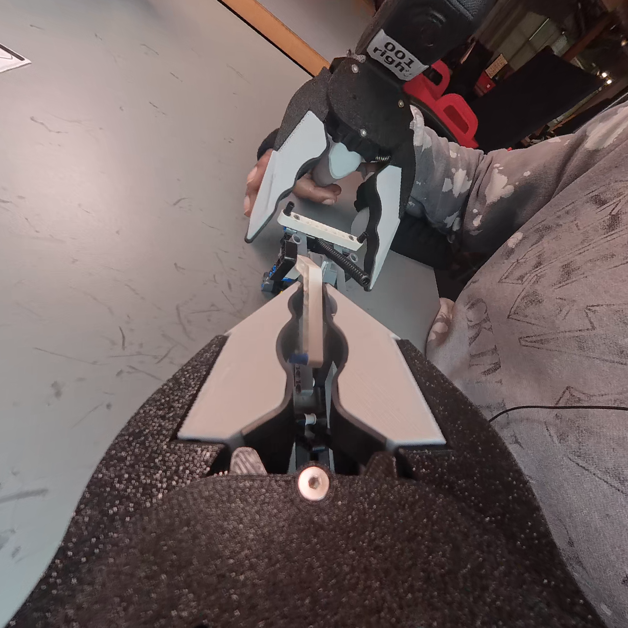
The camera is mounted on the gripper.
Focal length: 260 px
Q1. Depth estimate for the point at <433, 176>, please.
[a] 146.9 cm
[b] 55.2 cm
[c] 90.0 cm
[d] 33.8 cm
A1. d

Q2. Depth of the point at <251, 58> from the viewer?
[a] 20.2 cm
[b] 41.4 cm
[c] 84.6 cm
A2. b

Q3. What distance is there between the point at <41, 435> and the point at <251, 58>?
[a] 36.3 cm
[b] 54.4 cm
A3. b

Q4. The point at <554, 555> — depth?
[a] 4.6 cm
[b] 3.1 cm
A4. a

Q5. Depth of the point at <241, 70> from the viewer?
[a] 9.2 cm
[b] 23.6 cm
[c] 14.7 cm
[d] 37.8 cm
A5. d

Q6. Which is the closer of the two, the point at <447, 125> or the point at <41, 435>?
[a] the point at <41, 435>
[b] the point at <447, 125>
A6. a

